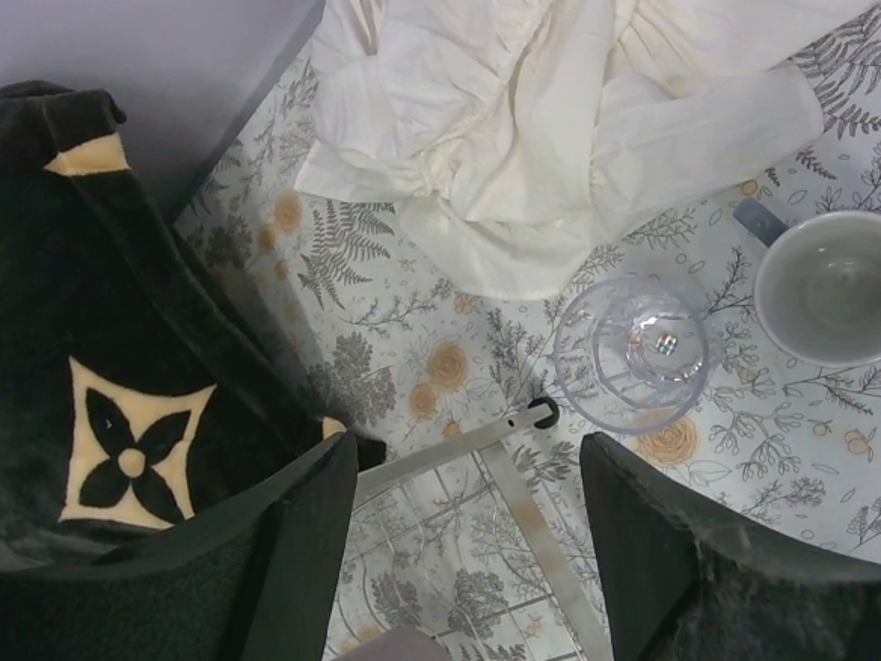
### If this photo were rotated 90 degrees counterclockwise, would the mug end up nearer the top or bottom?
top

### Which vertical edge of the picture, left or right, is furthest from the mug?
left

